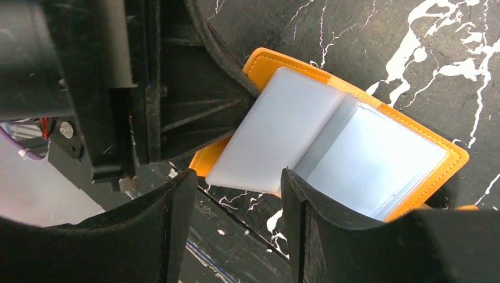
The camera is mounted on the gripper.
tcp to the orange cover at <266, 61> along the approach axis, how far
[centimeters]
Roughly 3.4 cm ahead of the tips.

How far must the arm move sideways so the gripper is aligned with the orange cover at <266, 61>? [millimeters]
It comes to 16 mm to the right.

